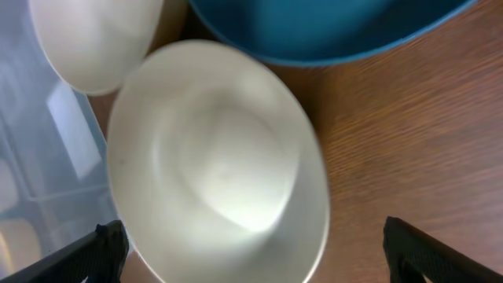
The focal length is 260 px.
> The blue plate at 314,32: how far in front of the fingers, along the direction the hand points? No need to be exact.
around 12 centimeters
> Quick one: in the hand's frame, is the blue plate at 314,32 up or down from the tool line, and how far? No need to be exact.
up: 7 centimeters
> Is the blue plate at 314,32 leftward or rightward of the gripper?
right
